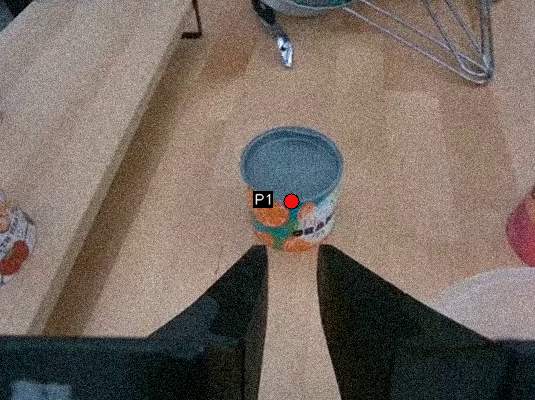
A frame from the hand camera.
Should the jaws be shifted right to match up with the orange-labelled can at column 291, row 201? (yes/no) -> Yes.
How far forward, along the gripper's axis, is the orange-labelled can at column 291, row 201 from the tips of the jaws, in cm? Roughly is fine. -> 11
